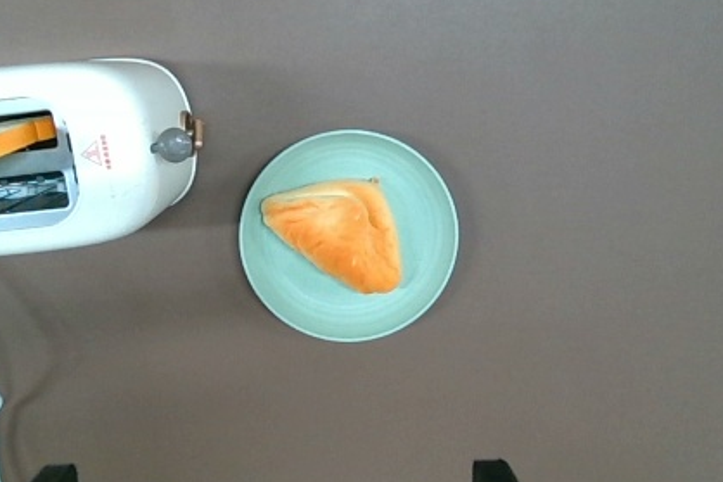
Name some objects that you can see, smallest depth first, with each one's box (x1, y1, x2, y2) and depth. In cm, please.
- bread slice: [261, 178, 403, 294]; 58.0 cm
- light green plate: [239, 130, 458, 342]; 63.8 cm

